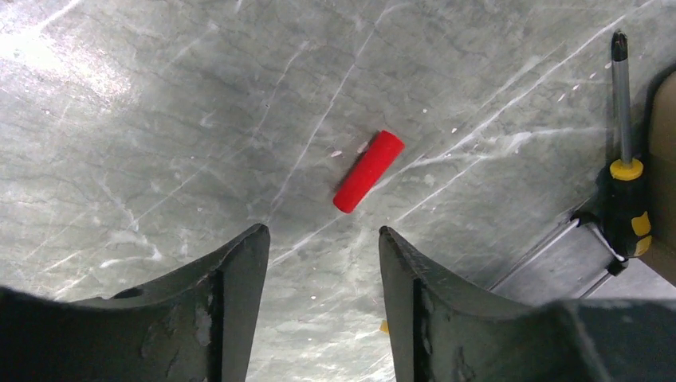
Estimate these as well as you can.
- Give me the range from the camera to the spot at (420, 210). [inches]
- 7.8 inches
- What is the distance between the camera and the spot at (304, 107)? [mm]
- 138 millimetres
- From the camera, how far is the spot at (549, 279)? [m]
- 0.314 metres
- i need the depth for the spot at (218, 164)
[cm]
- 14.0 centimetres
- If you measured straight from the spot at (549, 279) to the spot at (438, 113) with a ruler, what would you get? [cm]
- 24.3 centimetres
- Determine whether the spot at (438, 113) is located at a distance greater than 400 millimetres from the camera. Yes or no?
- no
